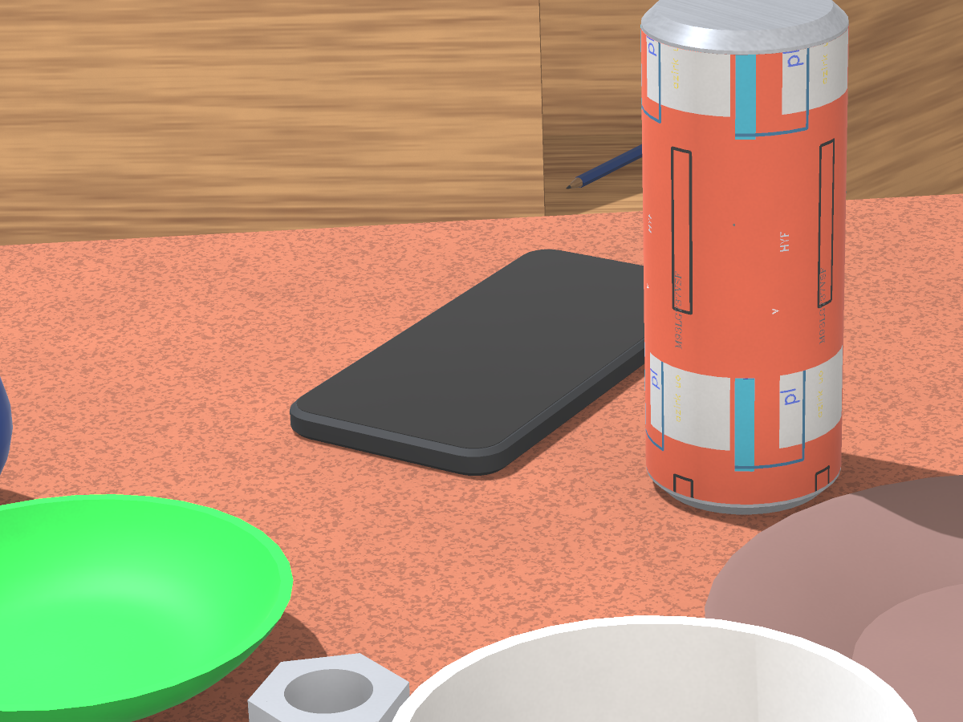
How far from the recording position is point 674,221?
744 mm

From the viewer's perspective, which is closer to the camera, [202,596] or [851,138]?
[202,596]

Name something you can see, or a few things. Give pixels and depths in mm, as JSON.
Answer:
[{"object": "phone", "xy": [489, 367], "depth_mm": 848}]

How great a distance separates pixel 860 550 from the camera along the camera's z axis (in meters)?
0.725

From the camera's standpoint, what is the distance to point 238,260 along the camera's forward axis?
0.958 m

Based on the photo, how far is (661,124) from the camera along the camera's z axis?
2.419ft

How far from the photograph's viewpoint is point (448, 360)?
33.60 inches

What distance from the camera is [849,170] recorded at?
176.1 cm

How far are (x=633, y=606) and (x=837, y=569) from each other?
0.170 ft

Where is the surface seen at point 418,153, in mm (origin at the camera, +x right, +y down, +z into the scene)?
(-45, -148, 2066)

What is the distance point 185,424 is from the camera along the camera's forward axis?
0.838 meters

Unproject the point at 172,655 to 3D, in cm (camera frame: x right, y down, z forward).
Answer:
(-7.5, 7.2, 70.3)

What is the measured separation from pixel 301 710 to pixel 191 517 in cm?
9.9

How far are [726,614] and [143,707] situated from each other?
140mm

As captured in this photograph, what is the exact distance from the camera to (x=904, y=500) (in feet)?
2.436

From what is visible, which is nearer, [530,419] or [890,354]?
[530,419]

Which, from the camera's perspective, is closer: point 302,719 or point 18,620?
point 302,719

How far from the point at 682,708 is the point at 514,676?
3.3 centimetres
